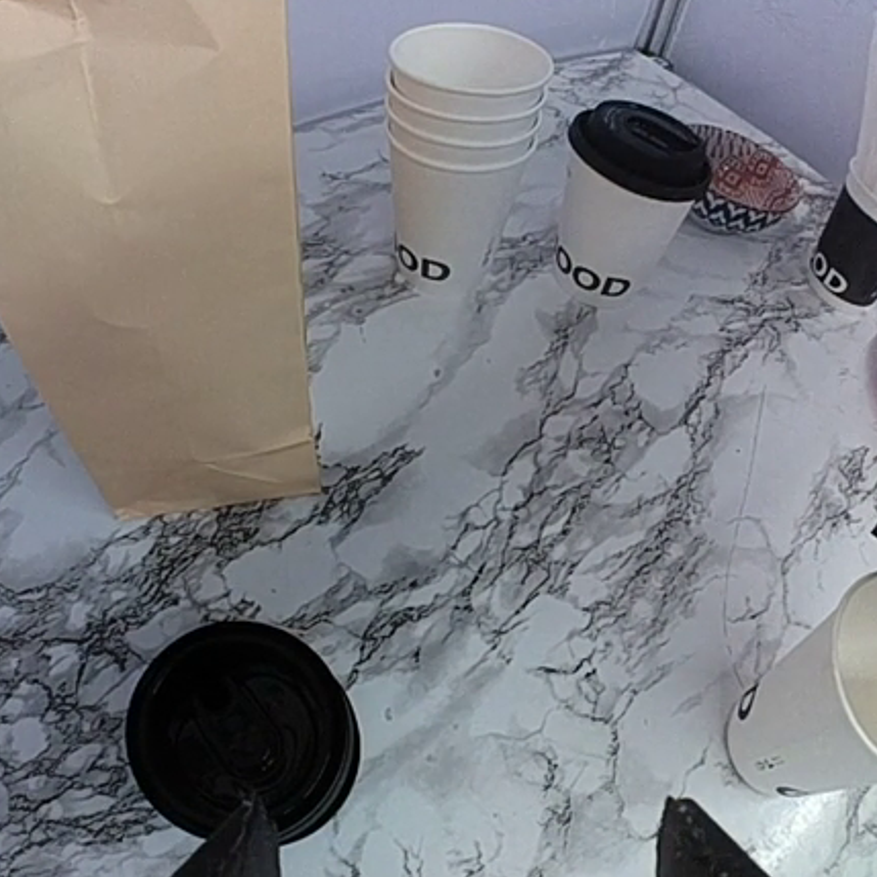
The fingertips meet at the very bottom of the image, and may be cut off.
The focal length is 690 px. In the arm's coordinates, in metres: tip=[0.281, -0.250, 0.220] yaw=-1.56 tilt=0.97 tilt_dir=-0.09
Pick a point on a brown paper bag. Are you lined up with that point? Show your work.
Brown paper bag: at (101, 121)
Where the gripper would land if lowered vertically: (401, 847)
Gap right in the image ≈ -0.099 m
Gap up in the image ≈ 0.161 m
Image right, in the arm's axes = (cos(yaw), sin(yaw)) = (cos(-1.56), sin(-1.56)) = (0.011, -1.000)
Image up, in the arm's axes = (-sin(yaw), cos(yaw)) = (1.000, 0.011)
Move = gap right × image right + gap up × image up = -0.099 × (0.011, -1.000) + 0.161 × (1.000, 0.011) = (0.160, 0.101) m
Goal = tip + move = (0.281, -0.250) + (0.160, 0.101) = (0.441, -0.149) m
Distance to move = √(0.160² + 0.101²) = 0.189 m
Lined up (within 0.02 m)? 0.189 ≥ 0.02, so no
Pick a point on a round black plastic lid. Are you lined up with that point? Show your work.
Round black plastic lid: at (636, 146)
Where the gripper would land if lowered vertically: (401, 847)
Gap right in the image ≈ 0.113 m
Gap up in the image ≈ 0.335 m
Image right, in the arm's axes = (cos(yaw), sin(yaw)) = (cos(-1.56), sin(-1.56)) = (0.011, -1.000)
Image up, in the arm's axes = (-sin(yaw), cos(yaw)) = (1.000, 0.011)
Move = gap right × image right + gap up × image up = 0.113 × (0.011, -1.000) + 0.335 × (1.000, 0.011) = (0.336, -0.109) m
Goal = tip + move = (0.281, -0.250) + (0.336, -0.109) = (0.617, -0.359) m
Distance to move = √(0.336² + (-0.109)²) = 0.353 m
Lined up (within 0.02 m)? 0.353 ≥ 0.02, so no
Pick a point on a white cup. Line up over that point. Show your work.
White cup: at (469, 70)
Where the gripper would land if lowered vertically: (401, 847)
Gap right in the image ≈ 0.017 m
Gap up in the image ≈ 0.376 m
Image right, in the arm's axes = (cos(yaw), sin(yaw)) = (cos(-1.56), sin(-1.56)) = (0.011, -1.000)
Image up, in the arm's axes = (-sin(yaw), cos(yaw)) = (1.000, 0.011)
Move = gap right × image right + gap up × image up = 0.017 × (0.011, -1.000) + 0.376 × (1.000, 0.011) = (0.376, -0.013) m
Goal = tip + move = (0.281, -0.250) + (0.376, -0.013) = (0.657, -0.263) m
Distance to move = √(0.376² + (-0.013)²) = 0.376 m
Lined up already (within 0.02 m)? 0.376 ≥ 0.02, so no
